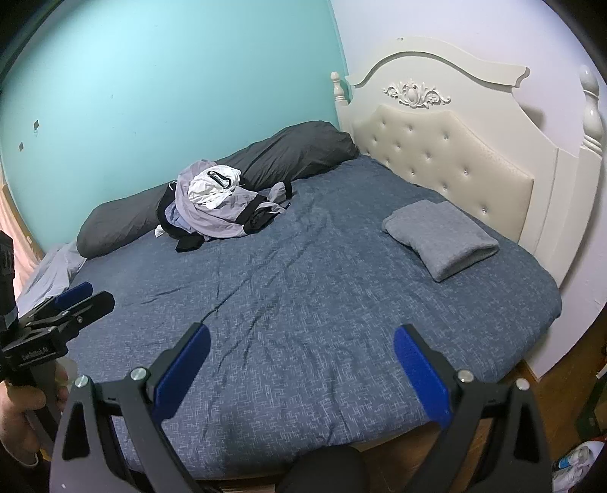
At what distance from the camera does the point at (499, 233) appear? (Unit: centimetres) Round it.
51
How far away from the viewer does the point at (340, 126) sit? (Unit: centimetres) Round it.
128
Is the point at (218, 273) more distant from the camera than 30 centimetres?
yes
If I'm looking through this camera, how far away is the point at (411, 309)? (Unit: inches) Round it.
18
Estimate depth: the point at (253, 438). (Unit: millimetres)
316
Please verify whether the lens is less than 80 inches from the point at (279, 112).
yes
